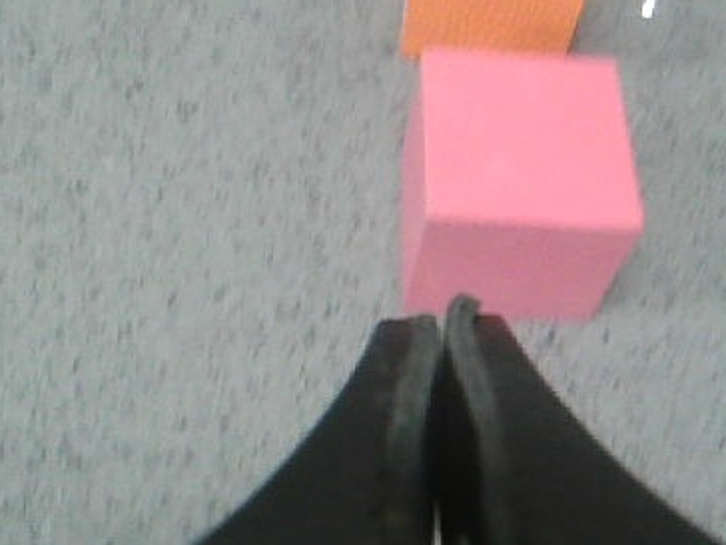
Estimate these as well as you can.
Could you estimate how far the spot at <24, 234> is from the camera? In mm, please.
313 millimeters or so.
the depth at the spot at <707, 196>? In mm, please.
Maybe 335 millimeters.
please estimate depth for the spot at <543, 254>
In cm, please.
26.8 centimeters from the camera.
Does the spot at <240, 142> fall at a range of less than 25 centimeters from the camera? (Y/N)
N
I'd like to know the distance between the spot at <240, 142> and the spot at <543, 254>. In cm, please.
It comes to 11.9 centimeters.
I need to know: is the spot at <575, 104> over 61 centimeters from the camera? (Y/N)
N
